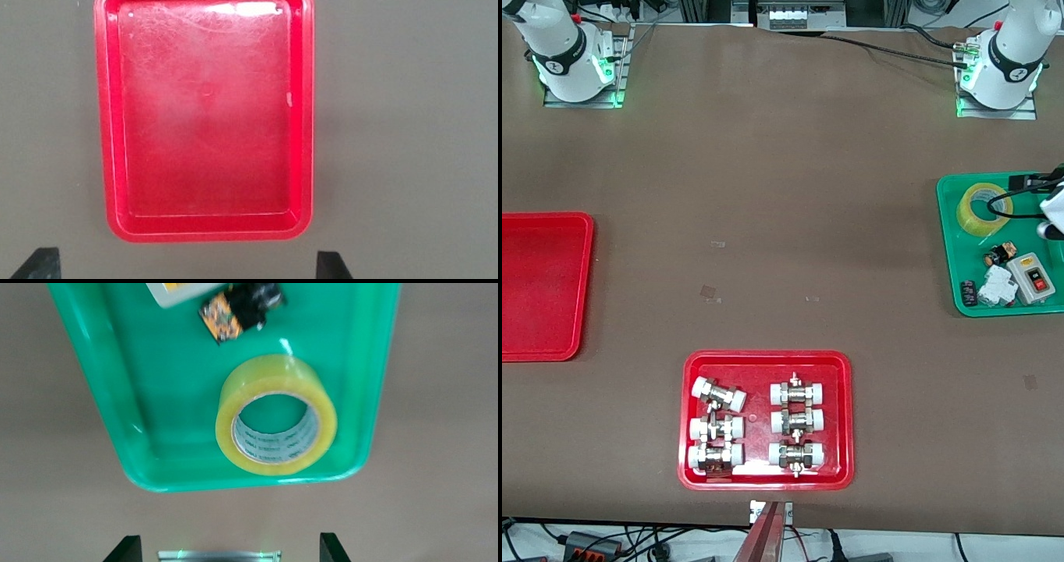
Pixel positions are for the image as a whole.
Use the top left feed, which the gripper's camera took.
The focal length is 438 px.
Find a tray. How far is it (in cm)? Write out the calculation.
Position in the image: (204, 109)
Opposite edges: (100, 111), (313, 107)
Apparent size = √((313 − 100)² + (111 − 107)²) = 213 px
Physical size ≈ 26.6 cm
Depth = focal length × physical size ÷ apparent size = 438 × 26.6 ÷ 213 = 54.7 cm
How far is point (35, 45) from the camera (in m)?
0.561
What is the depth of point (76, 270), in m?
0.602
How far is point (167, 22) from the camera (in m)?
0.554
